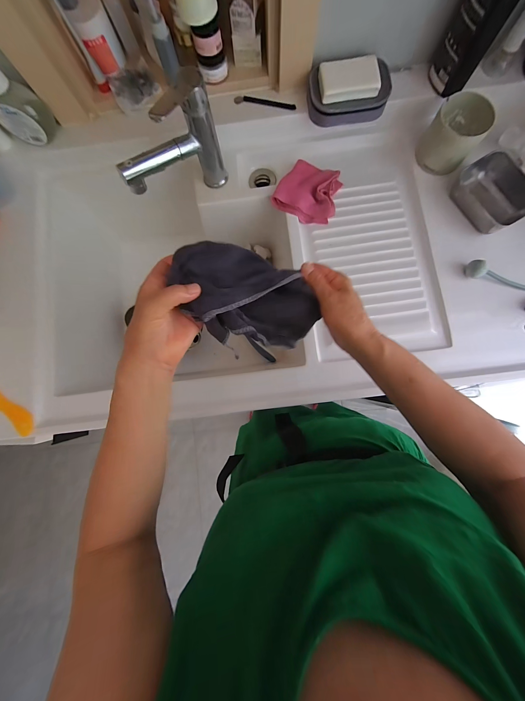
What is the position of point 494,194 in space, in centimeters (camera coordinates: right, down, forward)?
(47.8, -32.1, 52.6)

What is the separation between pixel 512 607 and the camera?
0.498ft

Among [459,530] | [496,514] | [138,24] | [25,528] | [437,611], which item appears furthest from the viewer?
[25,528]

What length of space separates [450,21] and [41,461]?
2.271m

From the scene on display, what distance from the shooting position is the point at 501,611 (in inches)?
5.93

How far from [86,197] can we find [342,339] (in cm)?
69.6

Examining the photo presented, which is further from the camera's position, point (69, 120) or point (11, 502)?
point (11, 502)

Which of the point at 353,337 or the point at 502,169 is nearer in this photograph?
the point at 353,337

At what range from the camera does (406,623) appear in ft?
0.499

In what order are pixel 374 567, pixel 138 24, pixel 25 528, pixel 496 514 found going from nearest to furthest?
1. pixel 374 567
2. pixel 496 514
3. pixel 138 24
4. pixel 25 528

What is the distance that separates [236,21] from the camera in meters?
0.443

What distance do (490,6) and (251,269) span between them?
55.7cm

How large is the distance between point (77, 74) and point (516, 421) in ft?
4.648

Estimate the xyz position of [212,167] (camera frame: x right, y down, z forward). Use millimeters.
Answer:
(-98, -359, 502)

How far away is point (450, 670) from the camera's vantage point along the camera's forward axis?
13.2cm

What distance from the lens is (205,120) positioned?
41.4 cm

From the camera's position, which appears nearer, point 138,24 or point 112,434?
point 112,434

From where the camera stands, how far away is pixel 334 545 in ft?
0.642

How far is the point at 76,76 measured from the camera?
0.470m

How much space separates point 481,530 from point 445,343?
368 mm

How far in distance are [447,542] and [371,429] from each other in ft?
0.623

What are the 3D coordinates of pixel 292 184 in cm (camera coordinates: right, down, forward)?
(6.3, -34.2, 52.9)

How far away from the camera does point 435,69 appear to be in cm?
48.8
